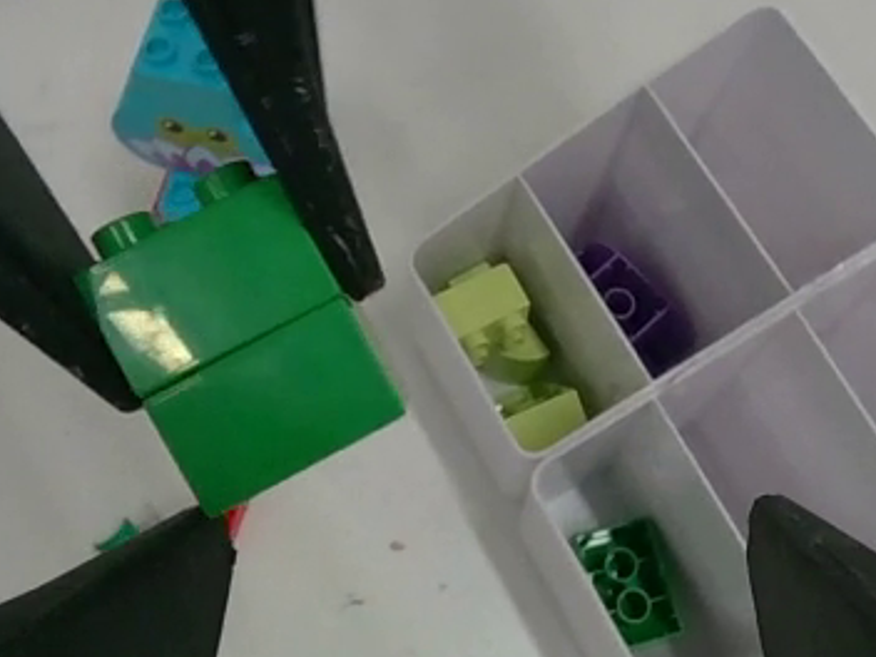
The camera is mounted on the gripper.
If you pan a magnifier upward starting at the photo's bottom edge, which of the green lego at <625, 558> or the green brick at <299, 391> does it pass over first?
the green lego

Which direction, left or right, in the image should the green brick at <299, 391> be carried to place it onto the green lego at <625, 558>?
right

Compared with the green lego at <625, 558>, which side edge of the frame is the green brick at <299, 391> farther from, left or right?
right

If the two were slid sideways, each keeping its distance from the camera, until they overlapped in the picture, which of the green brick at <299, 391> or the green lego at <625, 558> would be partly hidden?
the green lego

